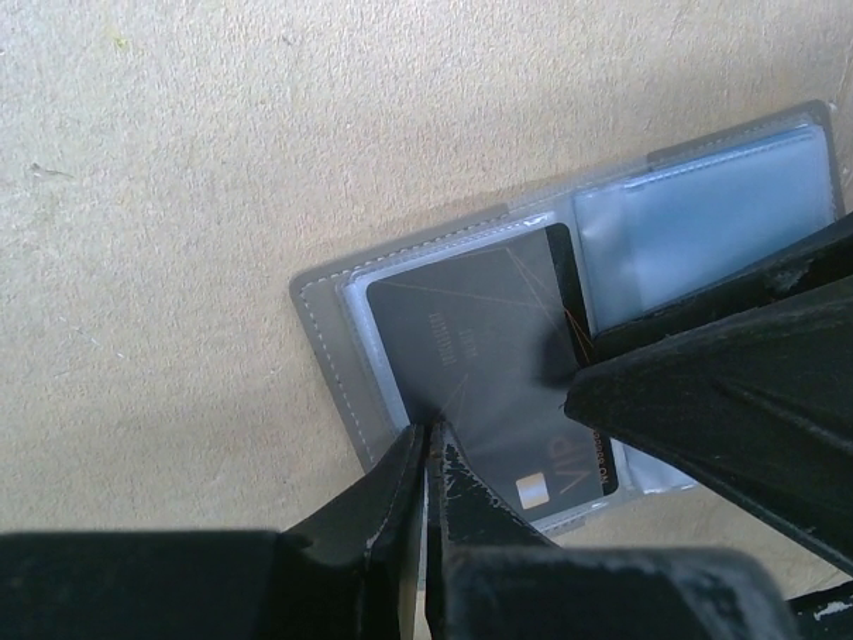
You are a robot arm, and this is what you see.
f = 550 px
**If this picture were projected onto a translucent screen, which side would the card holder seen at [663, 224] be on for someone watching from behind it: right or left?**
left

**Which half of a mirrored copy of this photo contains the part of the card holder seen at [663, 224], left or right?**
left

